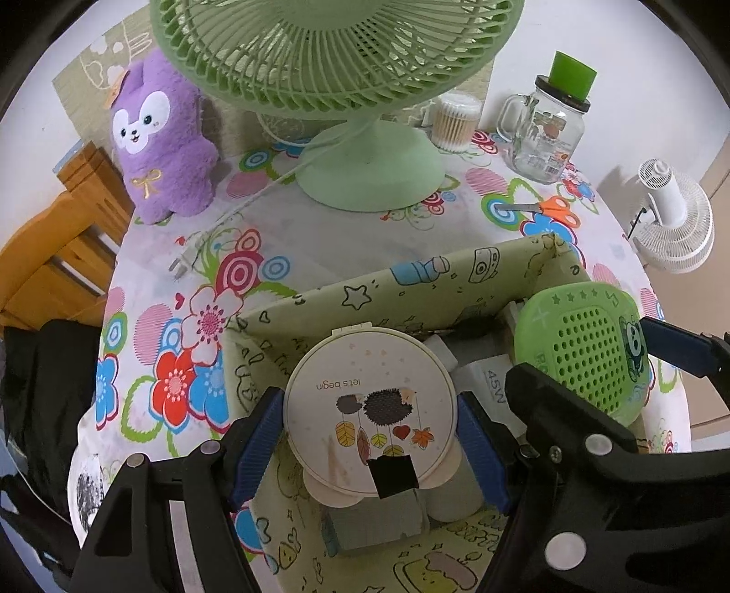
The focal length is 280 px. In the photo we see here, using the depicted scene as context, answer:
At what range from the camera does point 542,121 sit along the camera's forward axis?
0.702 ft

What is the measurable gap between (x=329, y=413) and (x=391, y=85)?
7.21 inches

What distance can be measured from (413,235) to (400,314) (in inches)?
5.30

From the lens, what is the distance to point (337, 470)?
0.336ft

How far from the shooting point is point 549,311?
0.09 metres

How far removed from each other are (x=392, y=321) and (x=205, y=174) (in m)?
0.28

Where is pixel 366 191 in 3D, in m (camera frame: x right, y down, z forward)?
(-0.002, -0.127, 0.261)

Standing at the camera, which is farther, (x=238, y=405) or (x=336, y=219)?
(x=336, y=219)

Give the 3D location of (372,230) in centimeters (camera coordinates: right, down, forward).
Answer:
(0.4, -8.3, 25.4)

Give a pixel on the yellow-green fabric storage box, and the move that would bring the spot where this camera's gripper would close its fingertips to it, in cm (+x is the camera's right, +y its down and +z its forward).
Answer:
[365, 292], offset (-0.1, -4.6, -0.9)

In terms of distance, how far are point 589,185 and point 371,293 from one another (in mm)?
444

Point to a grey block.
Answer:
[374, 520]

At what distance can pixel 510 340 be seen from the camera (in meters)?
0.17

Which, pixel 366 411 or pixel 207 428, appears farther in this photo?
pixel 207 428

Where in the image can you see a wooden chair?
(59,256)

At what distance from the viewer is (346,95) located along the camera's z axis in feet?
0.42

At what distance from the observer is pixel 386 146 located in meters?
0.27

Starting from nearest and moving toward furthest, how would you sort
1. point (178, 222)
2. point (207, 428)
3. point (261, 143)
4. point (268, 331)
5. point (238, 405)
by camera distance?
1. point (238, 405)
2. point (268, 331)
3. point (207, 428)
4. point (178, 222)
5. point (261, 143)

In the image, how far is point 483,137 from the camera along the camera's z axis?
334mm

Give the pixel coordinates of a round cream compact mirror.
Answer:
[370,406]

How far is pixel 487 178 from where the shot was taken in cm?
28.8

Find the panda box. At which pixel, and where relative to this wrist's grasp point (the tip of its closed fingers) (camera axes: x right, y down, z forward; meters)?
[589,347], offset (0.091, -0.023, -0.042)
